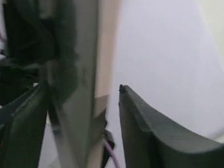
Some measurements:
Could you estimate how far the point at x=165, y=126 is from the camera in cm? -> 8.9 centimetres.
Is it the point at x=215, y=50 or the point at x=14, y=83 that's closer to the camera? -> I'd say the point at x=14, y=83.
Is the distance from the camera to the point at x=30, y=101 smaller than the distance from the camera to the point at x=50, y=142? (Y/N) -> Y.
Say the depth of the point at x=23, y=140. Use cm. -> Roughly 9.7 centimetres.
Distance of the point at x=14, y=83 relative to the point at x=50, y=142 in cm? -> About 55.9 centimetres.
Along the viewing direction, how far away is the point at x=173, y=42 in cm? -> Around 93.3 centimetres.
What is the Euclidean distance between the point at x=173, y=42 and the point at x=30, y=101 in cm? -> 87.6 centimetres or so.
